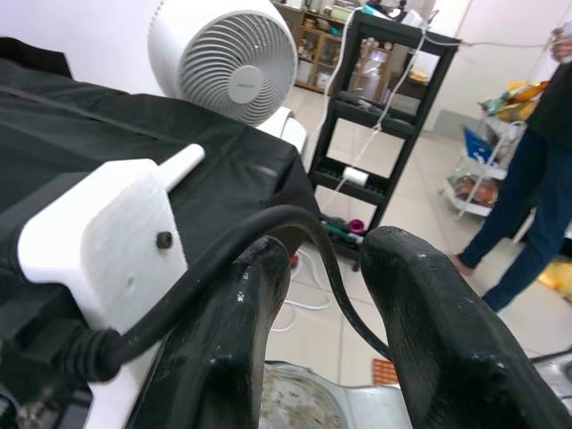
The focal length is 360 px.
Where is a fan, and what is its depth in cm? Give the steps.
Location: (228, 58)
Opposite edges: (150, 63), (298, 63)
Span in pixels = 298 - 150 = 148 px
True span ≈ 28.3 cm
Depth = focal length * true span / span in pixels = 360 * 28.3 / 148 = 68.8 cm
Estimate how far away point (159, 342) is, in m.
0.067
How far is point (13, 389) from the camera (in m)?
0.066
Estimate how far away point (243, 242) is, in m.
0.081
